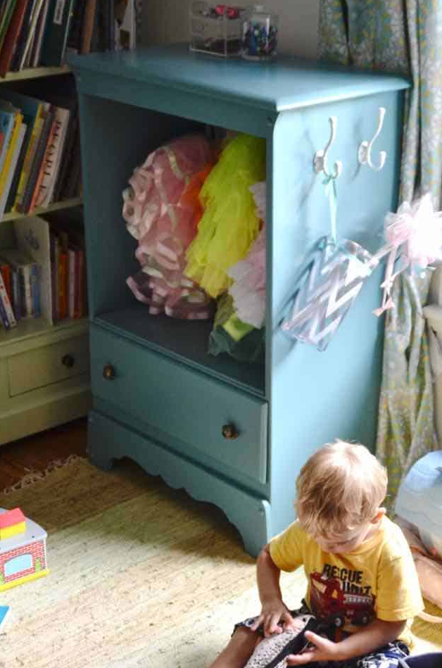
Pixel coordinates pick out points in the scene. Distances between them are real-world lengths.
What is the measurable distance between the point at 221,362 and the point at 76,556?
0.54 m

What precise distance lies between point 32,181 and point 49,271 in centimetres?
24

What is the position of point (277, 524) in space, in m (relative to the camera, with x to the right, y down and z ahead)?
(0.13, 0.42, 2.55)

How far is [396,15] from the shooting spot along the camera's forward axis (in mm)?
2425

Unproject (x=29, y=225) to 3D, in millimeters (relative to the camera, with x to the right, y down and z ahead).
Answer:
(-509, -288, 3066)

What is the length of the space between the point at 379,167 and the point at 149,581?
1017 millimetres

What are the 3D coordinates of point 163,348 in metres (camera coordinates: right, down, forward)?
(-0.13, 0.03, 2.70)

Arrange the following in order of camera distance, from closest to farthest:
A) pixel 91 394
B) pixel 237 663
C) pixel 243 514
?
pixel 237 663 < pixel 243 514 < pixel 91 394

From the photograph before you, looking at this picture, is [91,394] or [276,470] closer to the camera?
[276,470]

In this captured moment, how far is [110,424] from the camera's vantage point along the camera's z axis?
288 centimetres

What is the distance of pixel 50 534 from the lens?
2.64 metres

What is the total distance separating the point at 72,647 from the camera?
2.27 m

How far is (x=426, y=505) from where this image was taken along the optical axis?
7.83 feet

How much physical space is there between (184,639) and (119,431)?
702 mm

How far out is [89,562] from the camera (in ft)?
8.35

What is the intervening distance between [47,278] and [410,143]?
1062 mm

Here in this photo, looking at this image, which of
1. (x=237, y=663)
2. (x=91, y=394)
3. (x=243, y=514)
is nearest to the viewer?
(x=237, y=663)

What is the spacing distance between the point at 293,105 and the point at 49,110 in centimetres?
90

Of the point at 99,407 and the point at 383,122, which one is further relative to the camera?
the point at 99,407

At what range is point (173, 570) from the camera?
2.52 metres

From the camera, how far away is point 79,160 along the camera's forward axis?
9.90ft

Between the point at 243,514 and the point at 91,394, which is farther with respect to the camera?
the point at 91,394

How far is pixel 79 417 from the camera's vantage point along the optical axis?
319 cm
